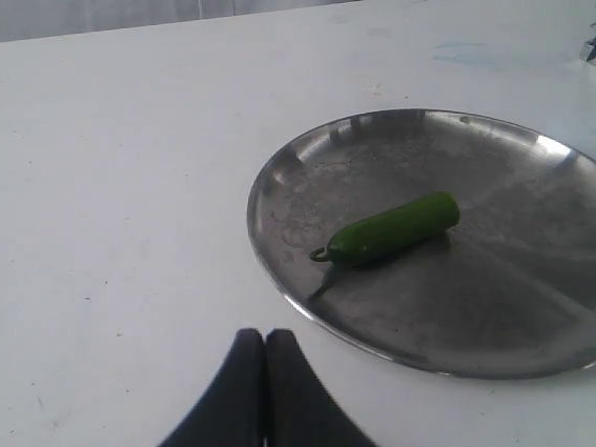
Operator: Tell me whether the steel plate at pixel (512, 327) is left or right of the end effector.
Robot: Right
Operator: Determine the left-right offset of the green vegetable from the fingertips.
Robot: Right 79 mm
Operator: how far in front of the tool tip is the green vegetable, along the approach
Robot: ~188 mm
Operator: how much further forward from the gripper tips to the steel plate
Robot: ~139 mm
